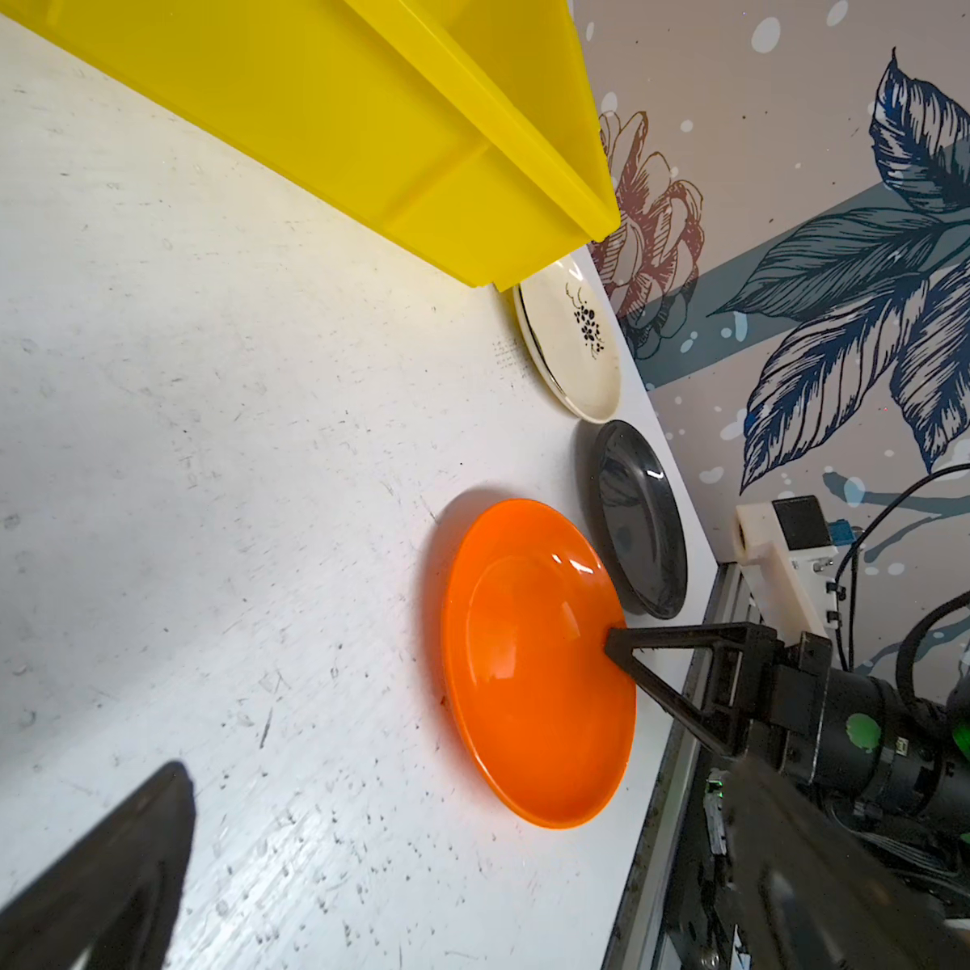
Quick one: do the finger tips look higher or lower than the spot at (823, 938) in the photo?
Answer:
Higher.
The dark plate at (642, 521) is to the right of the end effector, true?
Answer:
Yes.
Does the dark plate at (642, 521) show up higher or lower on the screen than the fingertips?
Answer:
Higher.
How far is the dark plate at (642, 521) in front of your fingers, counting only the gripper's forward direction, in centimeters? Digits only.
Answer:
32.4
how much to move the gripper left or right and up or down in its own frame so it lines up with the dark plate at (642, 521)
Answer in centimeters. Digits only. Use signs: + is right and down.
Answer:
[15.8, 14.8]
